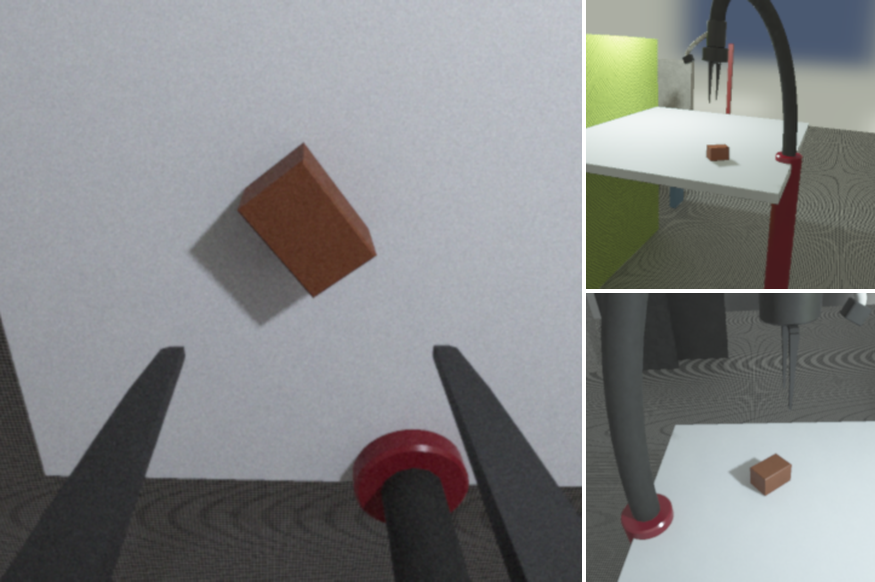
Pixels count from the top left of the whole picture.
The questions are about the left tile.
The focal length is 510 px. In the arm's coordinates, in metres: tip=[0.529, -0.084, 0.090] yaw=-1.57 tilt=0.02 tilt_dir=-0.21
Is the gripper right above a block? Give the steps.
Block: at (307, 221)
Spot straight below the gripper: (307, 192)
Gap right in the image: about 0.000 m
Gap up in the image: about -0.015 m
Image right, in the arm's axes = (cos(yaw), sin(yaw)) = (cos(-1.57), sin(-1.57)) = (0.001, -1.000)
Image up, in the arm's axes = (-sin(yaw), cos(yaw)) = (1.000, 0.001)
Move = gap right * image right + gap up * image up = 0.000 * (0.001, -1.000) + (-0.015) * (1.000, 0.001) = (-0.015, 0.000) m
New position = tip + move = (0.529, -0.084) + (-0.015, 0.000) = (0.514, -0.084) m
Distance to move = sqrt((-0.015)^2 + 0.000^2) = 0.015 m
Lined up (within 0.02 m)? 0.015 < 0.02, so yes
